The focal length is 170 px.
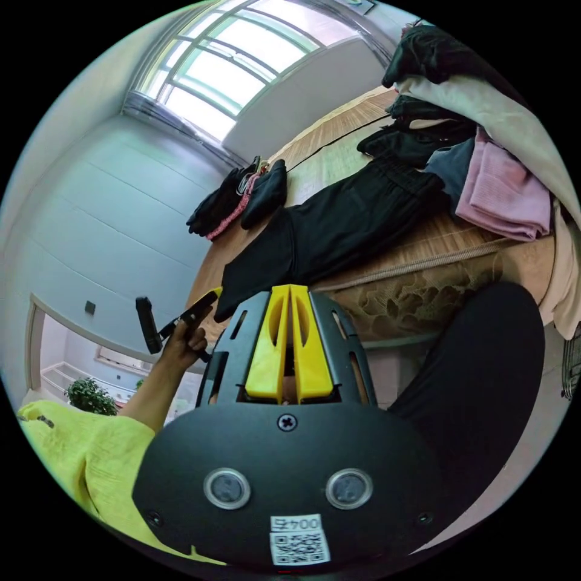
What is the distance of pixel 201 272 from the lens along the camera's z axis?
3.582ft

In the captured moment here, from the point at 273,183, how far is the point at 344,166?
30.7cm

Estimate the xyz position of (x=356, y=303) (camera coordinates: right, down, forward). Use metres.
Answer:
(0.115, 0.015, 0.286)

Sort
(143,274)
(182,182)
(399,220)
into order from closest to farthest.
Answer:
(399,220) < (143,274) < (182,182)

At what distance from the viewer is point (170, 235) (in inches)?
58.63

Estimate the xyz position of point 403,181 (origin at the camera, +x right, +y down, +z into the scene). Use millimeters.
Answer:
(215, -216, 238)

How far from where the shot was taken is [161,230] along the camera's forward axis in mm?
1419

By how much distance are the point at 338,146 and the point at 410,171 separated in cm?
48.3

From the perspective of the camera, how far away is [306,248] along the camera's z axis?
37.9cm

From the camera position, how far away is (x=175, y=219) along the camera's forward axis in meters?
1.542

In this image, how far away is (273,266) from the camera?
43.9cm

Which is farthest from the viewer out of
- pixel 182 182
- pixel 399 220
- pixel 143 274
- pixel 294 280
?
pixel 182 182

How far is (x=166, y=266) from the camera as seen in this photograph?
4.724 ft

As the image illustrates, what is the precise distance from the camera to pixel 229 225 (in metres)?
1.107

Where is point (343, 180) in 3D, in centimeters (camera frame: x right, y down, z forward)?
(14.3, -31.8, 39.4)

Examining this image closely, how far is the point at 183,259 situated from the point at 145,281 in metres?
0.466

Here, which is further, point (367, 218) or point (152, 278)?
point (152, 278)

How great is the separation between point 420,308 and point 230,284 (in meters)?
0.565

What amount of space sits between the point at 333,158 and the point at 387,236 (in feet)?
1.646

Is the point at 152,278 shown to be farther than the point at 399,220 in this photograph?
Yes

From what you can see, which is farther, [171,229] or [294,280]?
[171,229]

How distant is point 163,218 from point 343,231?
202.4 cm

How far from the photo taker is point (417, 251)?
0.210 m
